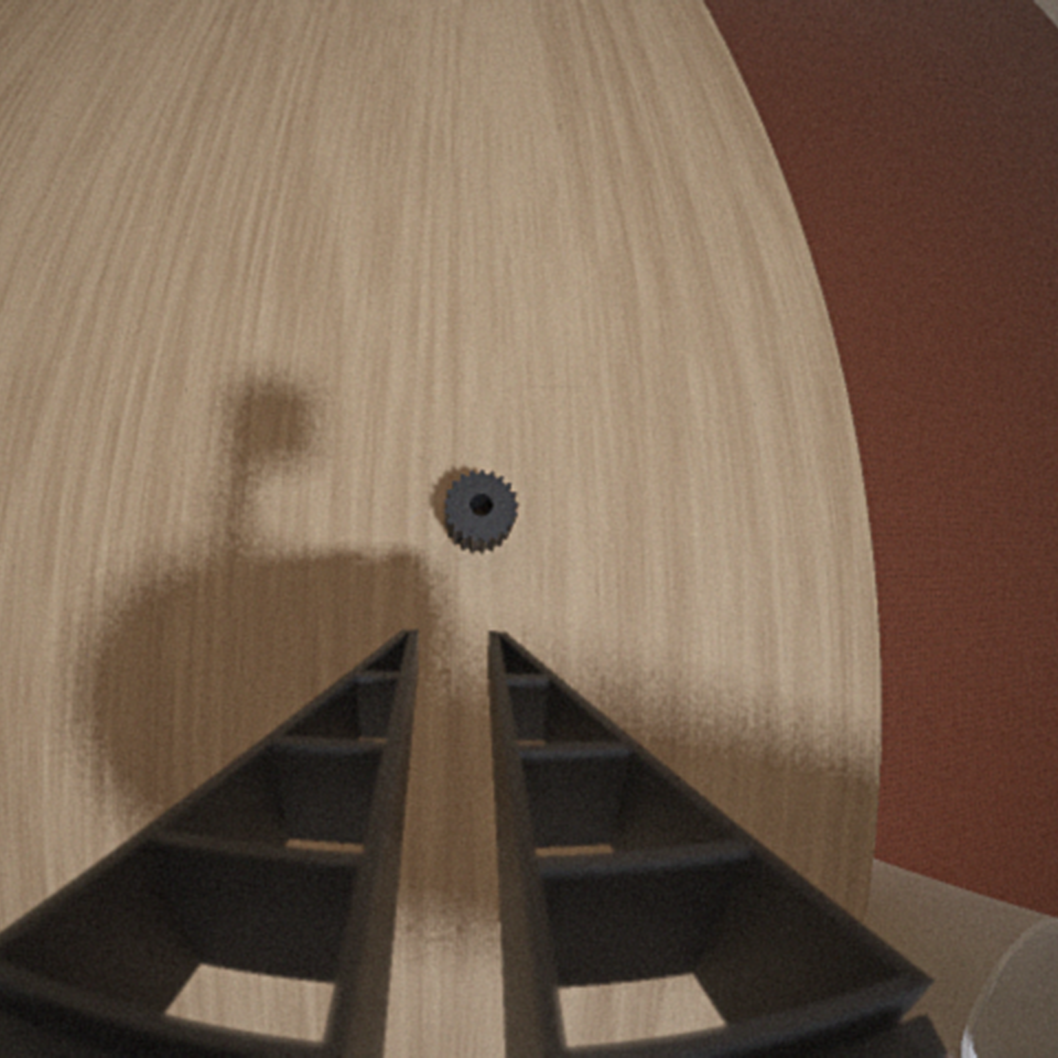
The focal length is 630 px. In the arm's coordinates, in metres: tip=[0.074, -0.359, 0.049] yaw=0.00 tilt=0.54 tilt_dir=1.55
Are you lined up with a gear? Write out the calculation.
Gear: at (483, 499)
Where the gripper would land: (449, 658)
Gap right in the picture ≈ 0.011 m
Gap up in the picture ≈ 0.053 m
Picture right, in the arm's axes = (cos(yaw), sin(yaw)) = (cos(0.00), sin(0.00)) = (1.000, 0.000)
Picture up, in the arm's axes = (-sin(yaw), cos(yaw)) = (0.000, 1.000)
Move = gap right × picture right + gap up × picture up = 0.011 × (1.000, 0.000) + 0.053 × (0.000, 1.000) = (0.011, 0.053) m
Target = tip + move = (0.074, -0.359) + (0.011, 0.053) = (0.085, -0.306) m
Distance to move = √(0.011² + 0.053²) = 0.054 m
Lined up (within 0.02 m)? 0.054 ≥ 0.02, so no
